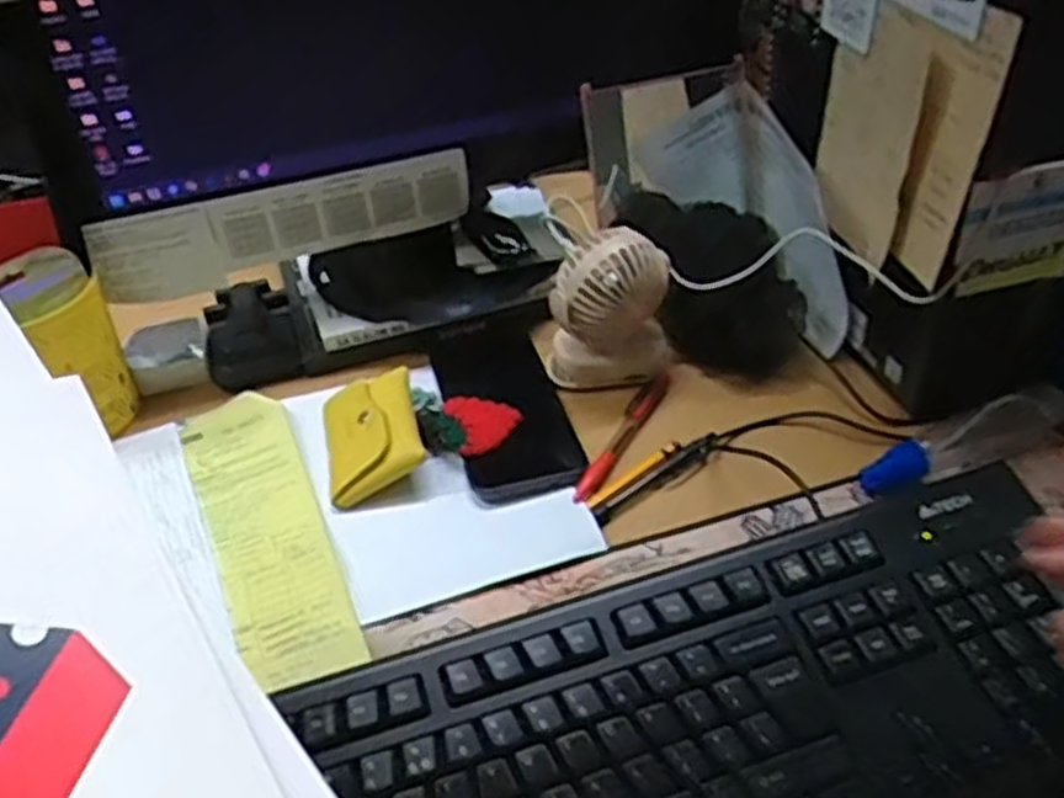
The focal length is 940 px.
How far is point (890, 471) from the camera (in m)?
0.558
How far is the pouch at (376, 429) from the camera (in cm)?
60.6
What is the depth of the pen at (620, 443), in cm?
61.4
